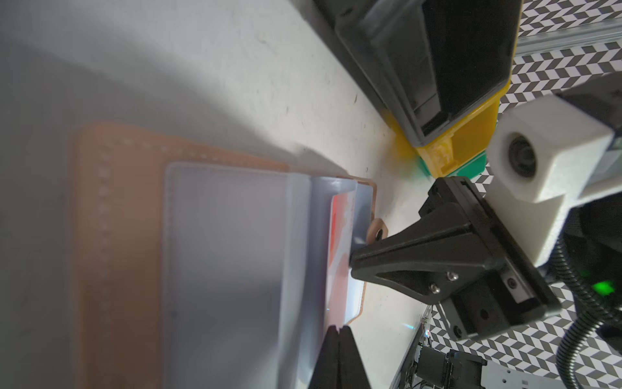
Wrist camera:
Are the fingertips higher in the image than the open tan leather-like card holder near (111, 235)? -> No.
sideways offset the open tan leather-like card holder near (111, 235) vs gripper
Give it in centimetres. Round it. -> Probably 5 cm to the left.
